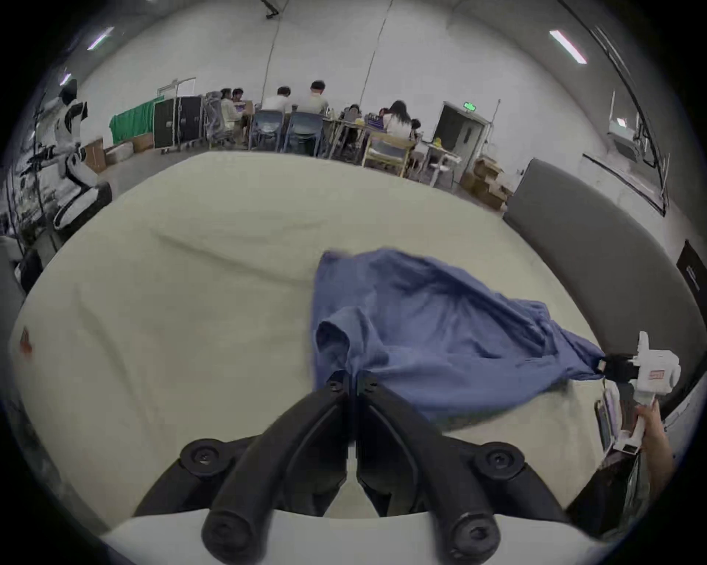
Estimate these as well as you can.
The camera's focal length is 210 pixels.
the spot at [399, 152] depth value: 230cm.
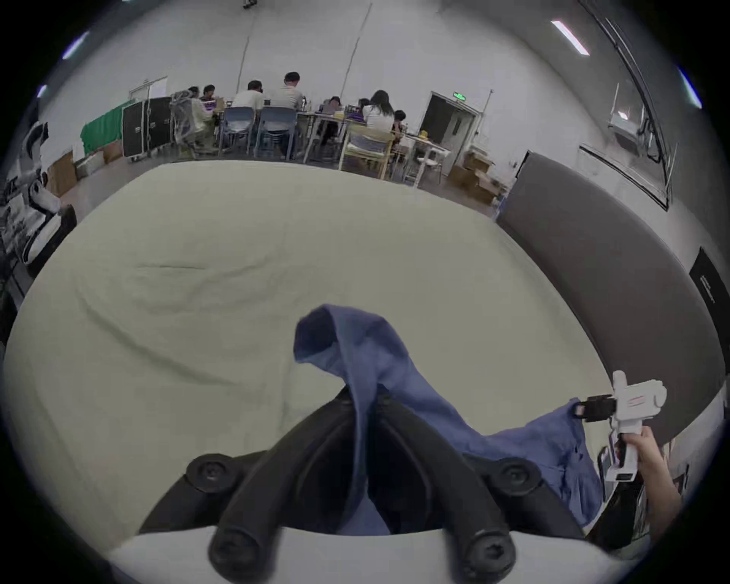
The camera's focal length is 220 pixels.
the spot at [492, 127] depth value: 422cm.
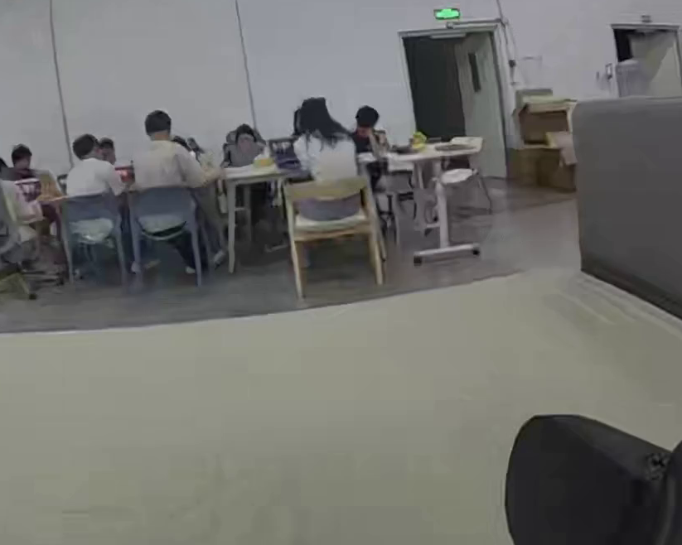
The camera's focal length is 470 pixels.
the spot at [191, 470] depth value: 74cm.
